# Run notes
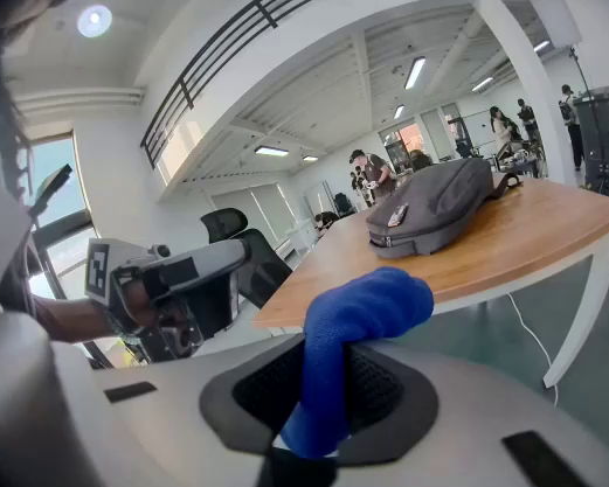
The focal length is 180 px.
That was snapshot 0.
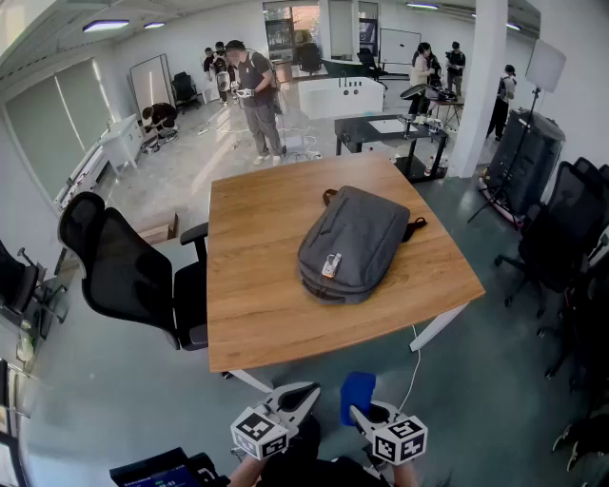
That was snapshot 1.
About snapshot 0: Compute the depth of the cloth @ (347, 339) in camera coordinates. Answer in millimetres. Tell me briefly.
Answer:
The range from the camera to the cloth @ (347, 339) is 85 mm.
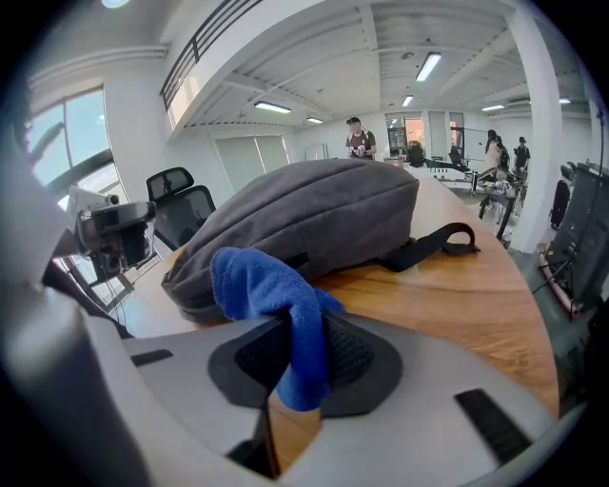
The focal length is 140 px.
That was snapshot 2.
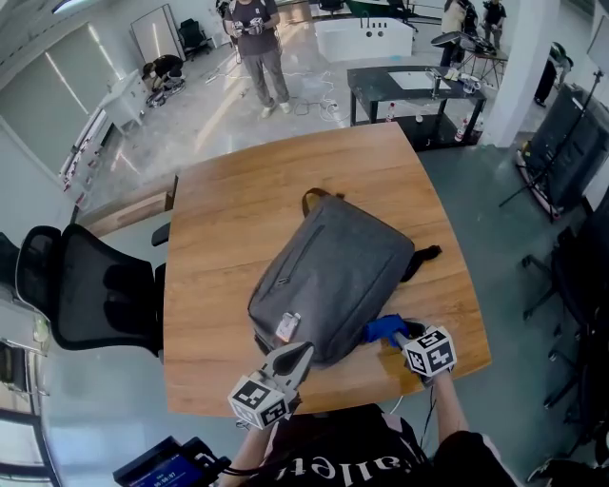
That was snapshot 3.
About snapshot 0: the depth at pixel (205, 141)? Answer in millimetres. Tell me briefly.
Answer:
The distance between the lens and pixel (205, 141) is 2133 mm.
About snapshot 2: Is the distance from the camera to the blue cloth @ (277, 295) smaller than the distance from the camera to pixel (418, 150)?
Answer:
yes
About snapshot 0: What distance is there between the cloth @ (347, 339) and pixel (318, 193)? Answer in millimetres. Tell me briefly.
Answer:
The distance of the cloth @ (347, 339) from pixel (318, 193) is about 6015 mm.
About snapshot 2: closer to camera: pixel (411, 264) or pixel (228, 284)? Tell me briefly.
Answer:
Of pixel (411, 264) and pixel (228, 284), the one in front from the camera's view is pixel (228, 284).
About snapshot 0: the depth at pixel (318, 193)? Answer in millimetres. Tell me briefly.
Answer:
The depth of pixel (318, 193) is 5823 mm.
